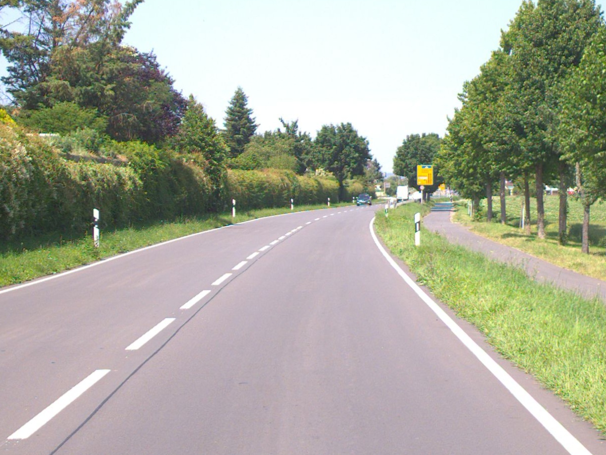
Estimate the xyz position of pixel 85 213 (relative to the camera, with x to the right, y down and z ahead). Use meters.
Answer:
(-6.09, -0.37, 48.28)

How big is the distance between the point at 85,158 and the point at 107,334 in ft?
108

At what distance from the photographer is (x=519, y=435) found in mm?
10976

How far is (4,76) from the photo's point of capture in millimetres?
67453

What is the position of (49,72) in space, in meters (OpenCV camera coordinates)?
(-10.50, -6.37, 71.55)

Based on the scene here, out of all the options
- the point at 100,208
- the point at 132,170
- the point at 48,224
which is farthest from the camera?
the point at 132,170

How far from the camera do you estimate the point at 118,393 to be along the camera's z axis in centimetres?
1301

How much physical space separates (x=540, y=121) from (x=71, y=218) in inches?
1290

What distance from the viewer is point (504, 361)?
1565 cm

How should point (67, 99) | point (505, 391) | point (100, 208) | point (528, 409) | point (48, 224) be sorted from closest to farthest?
point (528, 409) → point (505, 391) → point (48, 224) → point (100, 208) → point (67, 99)

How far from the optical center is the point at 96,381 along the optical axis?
13.8 meters

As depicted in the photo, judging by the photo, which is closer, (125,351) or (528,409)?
(528,409)

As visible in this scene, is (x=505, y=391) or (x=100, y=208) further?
(x=100, y=208)

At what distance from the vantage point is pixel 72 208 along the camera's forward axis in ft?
156

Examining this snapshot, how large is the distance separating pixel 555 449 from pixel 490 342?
7.20 m

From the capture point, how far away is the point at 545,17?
76.1 m

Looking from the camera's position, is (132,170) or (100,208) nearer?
(100,208)

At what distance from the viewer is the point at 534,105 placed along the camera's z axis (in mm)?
75358

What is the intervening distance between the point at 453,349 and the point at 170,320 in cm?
449

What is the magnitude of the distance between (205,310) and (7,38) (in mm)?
53368

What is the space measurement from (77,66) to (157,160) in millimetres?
5402

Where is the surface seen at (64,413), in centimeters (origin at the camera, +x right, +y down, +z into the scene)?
(-164, 127, 1186)

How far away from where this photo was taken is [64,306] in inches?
923
